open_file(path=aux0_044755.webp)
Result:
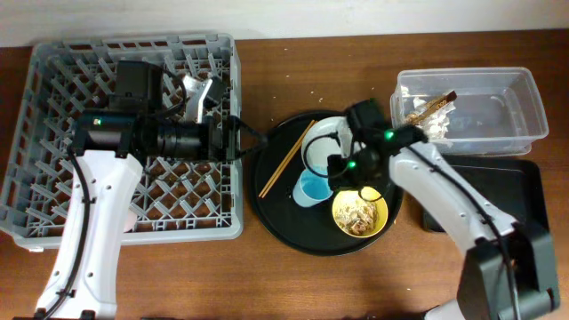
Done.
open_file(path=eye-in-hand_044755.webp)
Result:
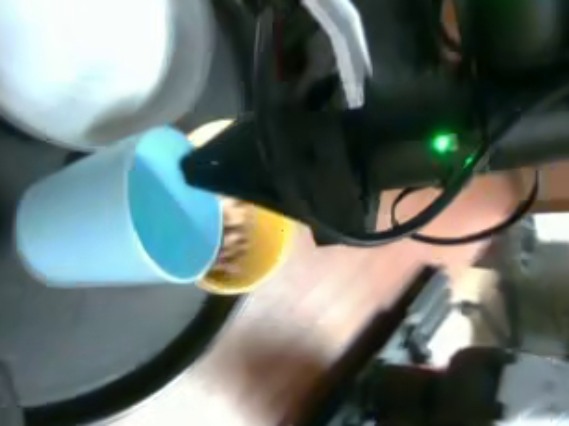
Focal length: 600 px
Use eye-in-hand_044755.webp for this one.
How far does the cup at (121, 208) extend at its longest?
0.106m
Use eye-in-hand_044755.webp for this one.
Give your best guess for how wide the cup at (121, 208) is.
0.070m
